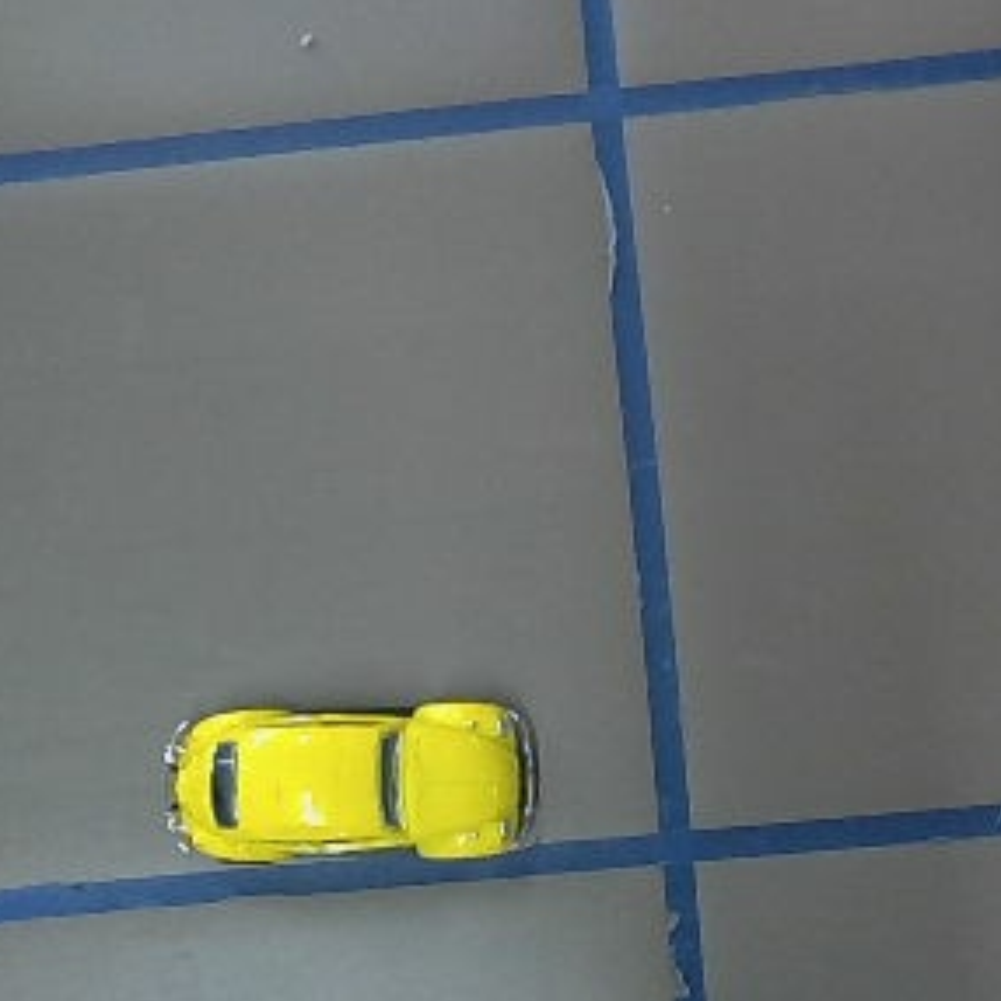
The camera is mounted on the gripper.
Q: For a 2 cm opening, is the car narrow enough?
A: No
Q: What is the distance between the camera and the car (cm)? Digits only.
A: 48.1
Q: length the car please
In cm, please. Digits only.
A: 11.1
